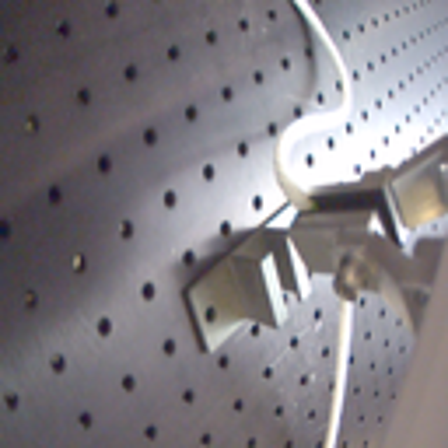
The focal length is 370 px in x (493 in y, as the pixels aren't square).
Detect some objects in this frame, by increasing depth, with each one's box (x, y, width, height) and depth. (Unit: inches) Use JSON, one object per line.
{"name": "metal pegboard", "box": [0, 0, 448, 448], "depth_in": 6.4}
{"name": "metal bracket", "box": [186, 206, 122, 144], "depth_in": 7.1}

